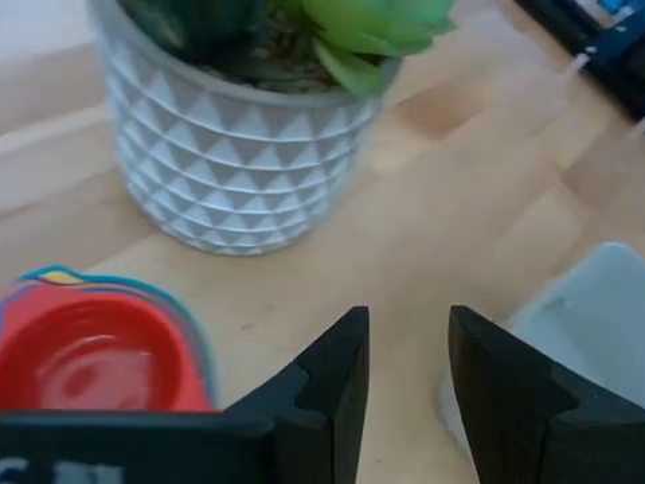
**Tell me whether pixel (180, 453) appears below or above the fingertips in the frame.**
In the frame, pixel (180, 453) is below the fingertips.

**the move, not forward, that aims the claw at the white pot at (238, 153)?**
Approximately 0.061 meters left and 0.031 meters up.

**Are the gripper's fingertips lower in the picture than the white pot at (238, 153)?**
Yes.

